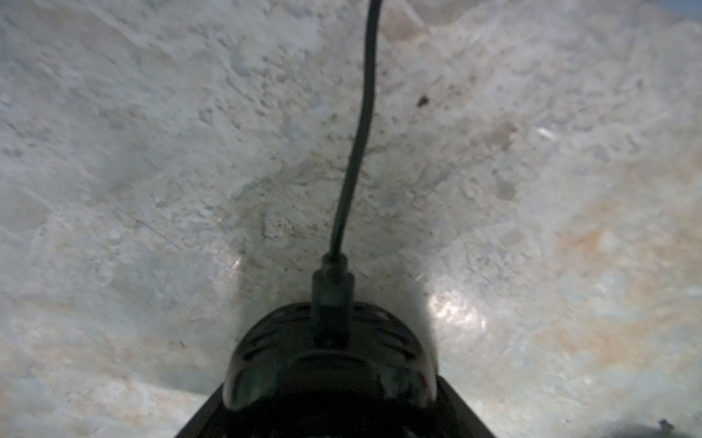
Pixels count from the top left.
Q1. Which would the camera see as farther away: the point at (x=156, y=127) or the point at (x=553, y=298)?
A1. the point at (x=553, y=298)

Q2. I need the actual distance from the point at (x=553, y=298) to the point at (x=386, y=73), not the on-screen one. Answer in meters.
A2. 0.078 m

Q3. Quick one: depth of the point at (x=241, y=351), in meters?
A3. 0.070 m

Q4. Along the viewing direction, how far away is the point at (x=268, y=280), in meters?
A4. 0.079 m

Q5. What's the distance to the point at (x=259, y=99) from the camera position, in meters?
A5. 0.066 m

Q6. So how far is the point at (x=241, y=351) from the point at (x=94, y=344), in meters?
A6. 0.057 m

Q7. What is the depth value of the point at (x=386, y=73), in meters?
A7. 0.066 m

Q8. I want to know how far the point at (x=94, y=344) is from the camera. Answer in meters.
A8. 0.083 m

